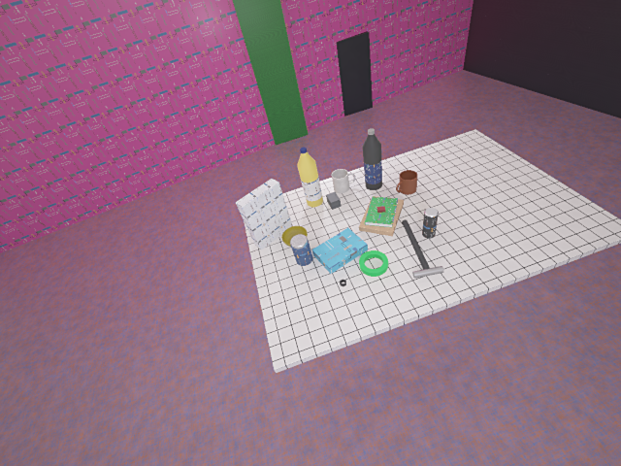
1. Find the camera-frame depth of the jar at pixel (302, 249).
1.25 m
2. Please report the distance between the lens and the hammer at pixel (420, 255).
1.23 m
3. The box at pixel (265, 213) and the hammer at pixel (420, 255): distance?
0.67 m
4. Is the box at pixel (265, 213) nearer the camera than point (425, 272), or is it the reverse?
Point (425, 272)
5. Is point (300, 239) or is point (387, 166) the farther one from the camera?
Point (387, 166)
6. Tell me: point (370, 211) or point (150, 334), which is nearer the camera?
Point (370, 211)
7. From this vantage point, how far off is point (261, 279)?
1.33 m
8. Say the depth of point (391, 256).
1.28 m
